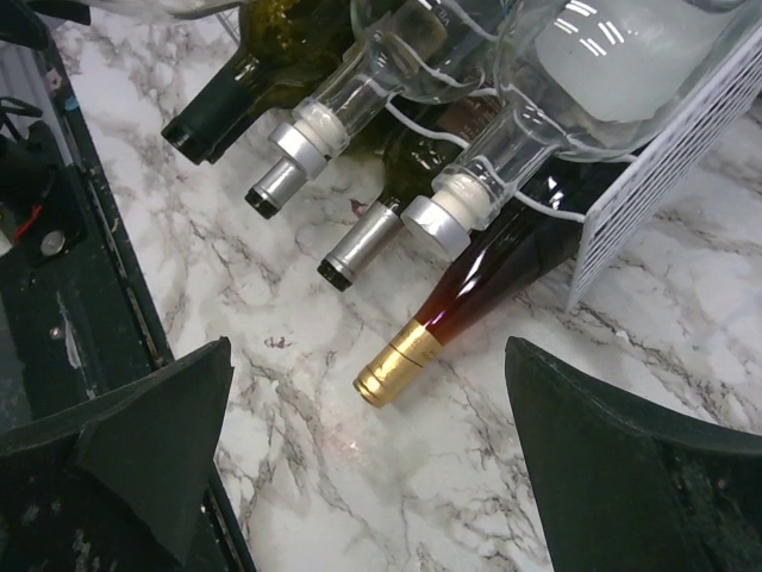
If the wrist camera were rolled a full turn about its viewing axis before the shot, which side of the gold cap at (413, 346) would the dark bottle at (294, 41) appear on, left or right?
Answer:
Left
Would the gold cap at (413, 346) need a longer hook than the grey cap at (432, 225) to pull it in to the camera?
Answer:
Yes
